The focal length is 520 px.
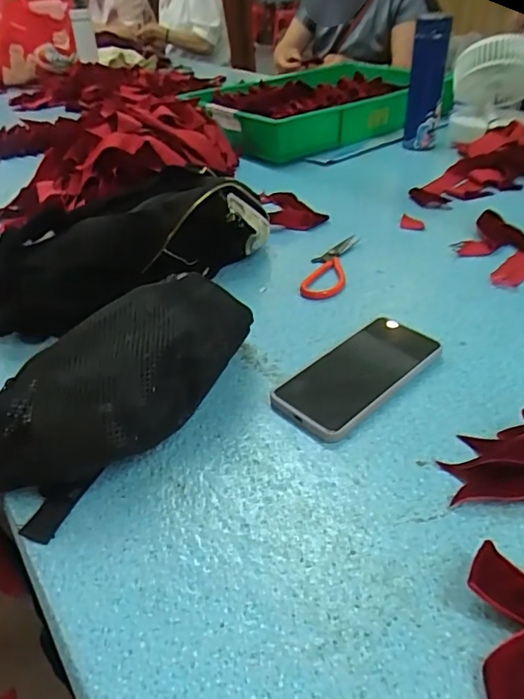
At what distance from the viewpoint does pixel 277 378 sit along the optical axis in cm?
48.6

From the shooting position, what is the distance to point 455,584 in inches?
12.62

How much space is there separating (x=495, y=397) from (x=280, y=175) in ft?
2.154

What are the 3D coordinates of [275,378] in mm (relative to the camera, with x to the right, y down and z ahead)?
(12, 27, 486)

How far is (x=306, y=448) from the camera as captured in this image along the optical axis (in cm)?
41.7

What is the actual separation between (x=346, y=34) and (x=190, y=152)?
0.964 meters

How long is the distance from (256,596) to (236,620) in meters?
0.018

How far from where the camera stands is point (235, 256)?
0.652m

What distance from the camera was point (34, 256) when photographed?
557mm

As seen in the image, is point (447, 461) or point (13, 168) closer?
point (447, 461)

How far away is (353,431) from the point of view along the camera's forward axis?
1.391ft

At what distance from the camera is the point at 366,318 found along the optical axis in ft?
1.768

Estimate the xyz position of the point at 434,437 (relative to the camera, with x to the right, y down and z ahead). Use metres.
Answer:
(0.139, 0.070, 0.416)

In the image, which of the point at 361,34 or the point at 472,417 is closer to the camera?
the point at 472,417

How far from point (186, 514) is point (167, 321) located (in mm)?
146

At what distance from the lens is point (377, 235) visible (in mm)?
703

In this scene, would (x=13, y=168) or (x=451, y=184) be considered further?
(x=13, y=168)

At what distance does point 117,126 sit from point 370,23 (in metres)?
1.049

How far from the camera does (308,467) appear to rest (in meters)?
0.400

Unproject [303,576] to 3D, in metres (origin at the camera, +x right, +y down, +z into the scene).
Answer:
(0.027, 0.144, 0.330)

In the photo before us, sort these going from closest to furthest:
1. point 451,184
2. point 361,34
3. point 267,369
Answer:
point 267,369 < point 451,184 < point 361,34

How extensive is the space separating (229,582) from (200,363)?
15.8 centimetres

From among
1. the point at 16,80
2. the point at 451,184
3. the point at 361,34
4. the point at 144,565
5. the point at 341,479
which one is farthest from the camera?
the point at 16,80
